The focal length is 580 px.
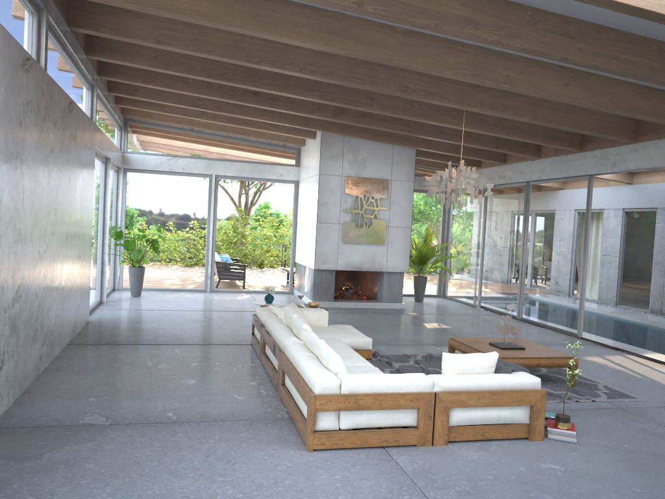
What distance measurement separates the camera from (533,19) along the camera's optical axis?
5.35 meters

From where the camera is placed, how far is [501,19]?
5.27 m

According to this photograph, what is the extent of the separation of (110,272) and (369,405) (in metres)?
9.52

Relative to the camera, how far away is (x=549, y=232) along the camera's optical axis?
1067 cm

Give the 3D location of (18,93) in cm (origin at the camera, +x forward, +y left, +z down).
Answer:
(471, 257, -127)

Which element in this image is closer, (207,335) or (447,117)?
(207,335)

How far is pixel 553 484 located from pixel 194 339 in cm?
529

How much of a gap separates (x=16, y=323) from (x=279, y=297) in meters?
8.06

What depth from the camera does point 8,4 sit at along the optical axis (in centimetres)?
466

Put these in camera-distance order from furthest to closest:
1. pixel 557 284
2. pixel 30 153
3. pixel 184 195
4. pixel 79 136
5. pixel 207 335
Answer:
1. pixel 184 195
2. pixel 557 284
3. pixel 207 335
4. pixel 79 136
5. pixel 30 153

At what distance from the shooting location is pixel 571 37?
546 cm

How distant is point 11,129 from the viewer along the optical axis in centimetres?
456

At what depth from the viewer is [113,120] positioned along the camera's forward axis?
37.0 ft

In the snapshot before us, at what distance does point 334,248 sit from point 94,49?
580 cm

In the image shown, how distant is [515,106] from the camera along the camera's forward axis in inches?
313

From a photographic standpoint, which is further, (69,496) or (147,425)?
(147,425)

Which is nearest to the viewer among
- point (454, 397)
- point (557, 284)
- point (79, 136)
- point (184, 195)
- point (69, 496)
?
point (69, 496)

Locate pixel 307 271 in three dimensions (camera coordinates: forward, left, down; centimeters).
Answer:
(1235, 54, 48)

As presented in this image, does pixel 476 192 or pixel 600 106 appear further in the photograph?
pixel 600 106

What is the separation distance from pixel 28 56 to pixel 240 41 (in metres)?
2.67

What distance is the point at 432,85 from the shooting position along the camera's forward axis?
764 cm

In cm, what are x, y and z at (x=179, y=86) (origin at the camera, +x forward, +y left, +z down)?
(909, 241, -258)

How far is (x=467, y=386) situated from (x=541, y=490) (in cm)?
95
